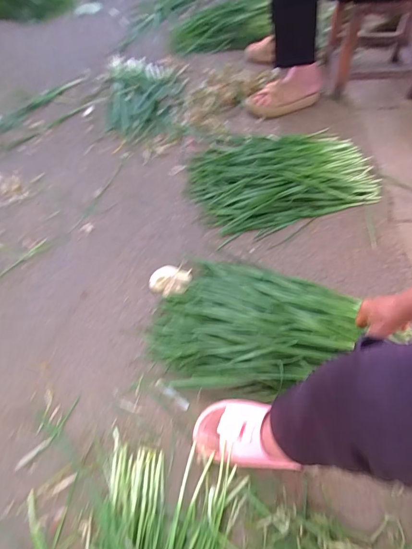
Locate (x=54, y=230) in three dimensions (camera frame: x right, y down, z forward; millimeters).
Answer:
(-396, -115, 898)

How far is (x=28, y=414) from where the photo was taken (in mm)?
651

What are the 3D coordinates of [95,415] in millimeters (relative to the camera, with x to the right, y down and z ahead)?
(-207, 264, 640)

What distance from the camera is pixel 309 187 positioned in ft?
2.909

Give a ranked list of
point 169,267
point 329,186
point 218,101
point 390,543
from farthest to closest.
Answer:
point 218,101 > point 329,186 > point 169,267 > point 390,543

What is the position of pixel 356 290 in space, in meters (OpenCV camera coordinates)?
(0.332, 0.036, 0.757)

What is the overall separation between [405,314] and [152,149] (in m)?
0.866

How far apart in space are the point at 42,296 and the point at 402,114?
119.5cm

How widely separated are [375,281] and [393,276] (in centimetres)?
4.7

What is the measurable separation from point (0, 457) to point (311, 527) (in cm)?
53.7

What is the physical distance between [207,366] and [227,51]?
1358 millimetres

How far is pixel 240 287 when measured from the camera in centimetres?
71.5

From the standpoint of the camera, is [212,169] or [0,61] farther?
[0,61]

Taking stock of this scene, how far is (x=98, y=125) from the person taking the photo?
1157 millimetres

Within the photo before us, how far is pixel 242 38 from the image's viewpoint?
138.6 cm

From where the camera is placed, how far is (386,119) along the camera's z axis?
110.2 centimetres

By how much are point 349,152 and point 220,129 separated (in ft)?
1.319

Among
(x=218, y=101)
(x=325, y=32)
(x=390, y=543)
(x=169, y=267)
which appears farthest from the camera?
(x=325, y=32)

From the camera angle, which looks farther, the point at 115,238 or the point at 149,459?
the point at 115,238

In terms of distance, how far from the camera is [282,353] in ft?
2.011

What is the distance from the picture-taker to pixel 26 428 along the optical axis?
2.085 ft

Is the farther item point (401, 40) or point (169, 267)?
point (401, 40)

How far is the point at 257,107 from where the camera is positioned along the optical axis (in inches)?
44.44
